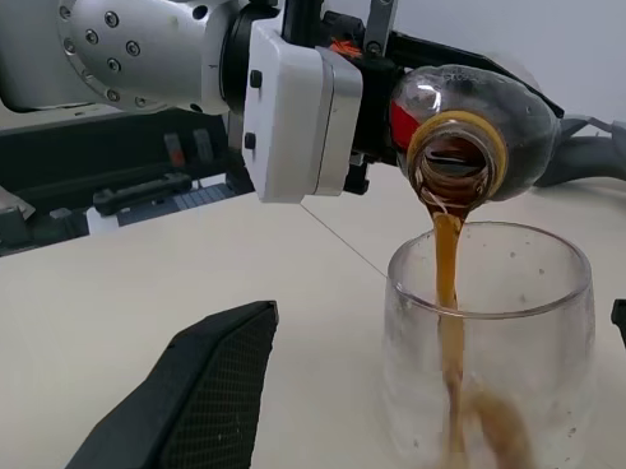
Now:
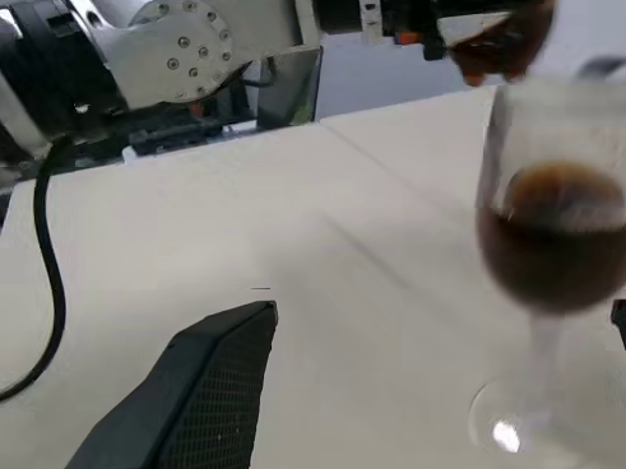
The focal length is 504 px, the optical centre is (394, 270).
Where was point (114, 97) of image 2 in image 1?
moved
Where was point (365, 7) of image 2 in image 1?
moved
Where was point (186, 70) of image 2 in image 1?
moved
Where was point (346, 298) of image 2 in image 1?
[304, 368]
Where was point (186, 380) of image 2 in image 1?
on the gripper
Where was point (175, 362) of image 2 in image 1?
on the gripper
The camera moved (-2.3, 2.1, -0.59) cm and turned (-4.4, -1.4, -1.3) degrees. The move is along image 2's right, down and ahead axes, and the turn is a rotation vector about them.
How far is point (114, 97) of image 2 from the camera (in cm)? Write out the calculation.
Match in image 1: it moved, so can't triangulate
Depth by eye: about 25.0 cm
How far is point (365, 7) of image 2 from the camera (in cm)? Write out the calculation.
Match in image 1: it moved, so can't triangulate
Depth by eye: about 27.3 cm
